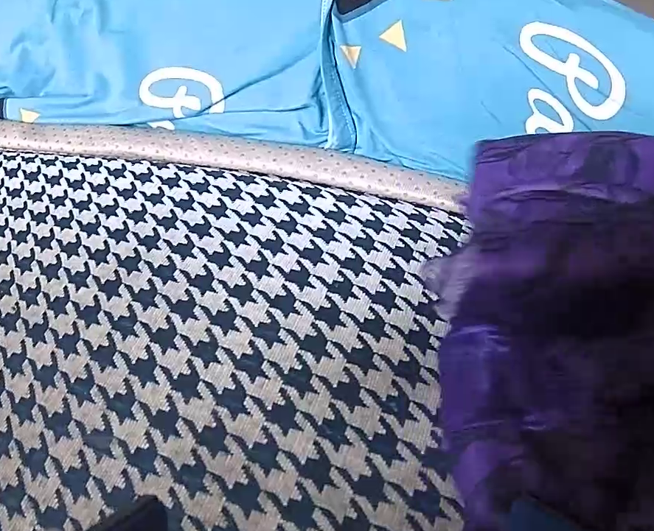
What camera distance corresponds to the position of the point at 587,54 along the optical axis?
0.34 meters

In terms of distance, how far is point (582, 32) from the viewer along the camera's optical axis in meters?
0.33

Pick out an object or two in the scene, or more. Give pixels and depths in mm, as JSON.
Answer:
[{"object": "houndstooth cover", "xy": [76, 322], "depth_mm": 276}, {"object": "blue cartoon-print bedding", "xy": [201, 34], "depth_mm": 399}]

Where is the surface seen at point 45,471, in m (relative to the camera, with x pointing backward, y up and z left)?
(-0.209, -0.086, 0.127)

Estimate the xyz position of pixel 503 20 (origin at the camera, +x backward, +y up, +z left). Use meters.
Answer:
(-0.345, 0.176, -0.119)

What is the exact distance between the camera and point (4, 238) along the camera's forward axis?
1.092 ft

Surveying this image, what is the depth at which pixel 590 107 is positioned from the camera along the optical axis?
1.134 ft

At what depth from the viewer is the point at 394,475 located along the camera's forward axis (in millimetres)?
219

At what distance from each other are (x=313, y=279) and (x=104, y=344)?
0.12 m

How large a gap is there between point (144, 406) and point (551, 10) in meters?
0.36

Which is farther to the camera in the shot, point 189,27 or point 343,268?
point 189,27

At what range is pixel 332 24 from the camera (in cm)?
37.1

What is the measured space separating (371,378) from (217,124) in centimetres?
25.6

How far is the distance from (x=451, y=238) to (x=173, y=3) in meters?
0.29

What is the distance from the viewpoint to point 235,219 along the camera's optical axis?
1.141ft

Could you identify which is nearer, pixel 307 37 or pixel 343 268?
pixel 343 268

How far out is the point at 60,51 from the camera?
426 mm
